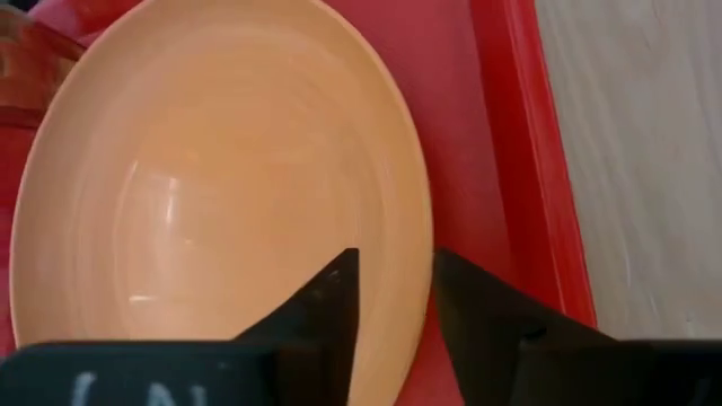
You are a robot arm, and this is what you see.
[INFO] offset from gripper axis to the red tray at 459,51: right 3.1 centimetres / up 6.5 centimetres
[INFO] fingertip advance needed to reach the red tray at 459,51: 7.6 centimetres
